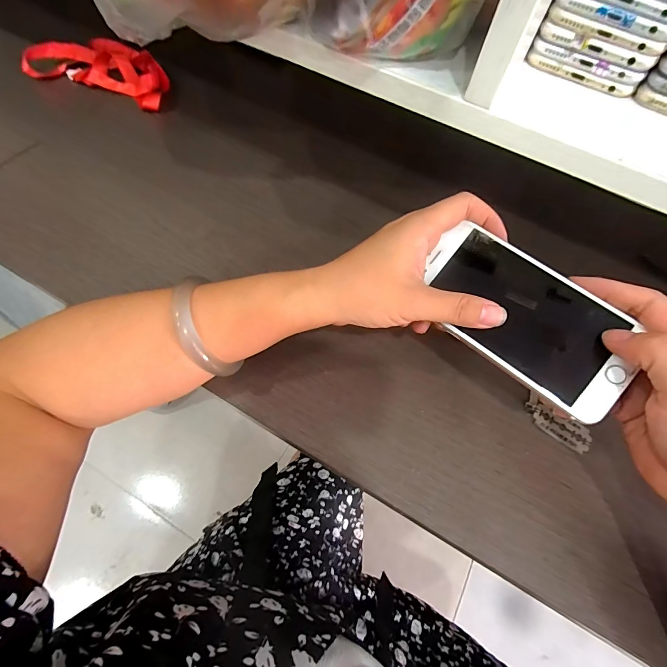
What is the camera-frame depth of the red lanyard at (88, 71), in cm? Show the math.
Edges: (26, 48), (169, 89)
True size parallel to the image plane ≈ 17.0 cm
Size in the image = √((169 - 26)² + (89 - 48)²) = 149 px
Focal length ≈ 360 px
Depth = focal length × true size / size in the image = 360 × 17.0 / 149 = 41.1 cm
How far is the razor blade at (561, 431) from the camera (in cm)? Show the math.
Edges: (531, 412), (590, 446)
True size parallel to the image plane ≈ 5.0 cm
Size in the image = √((590 - 531)² + (446 - 412)²) = 68 px
Depth = focal length × true size / size in the image = 360 × 5.0 / 68 = 26.5 cm
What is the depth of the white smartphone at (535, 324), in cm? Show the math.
Edges: (427, 257), (628, 387)
True size parallel to the image plane ≈ 14.5 cm
Size in the image = √((628 - 427)² + (387 - 257)²) = 239 px
Depth = focal length × true size / size in the image = 360 × 14.5 / 239 = 21.8 cm
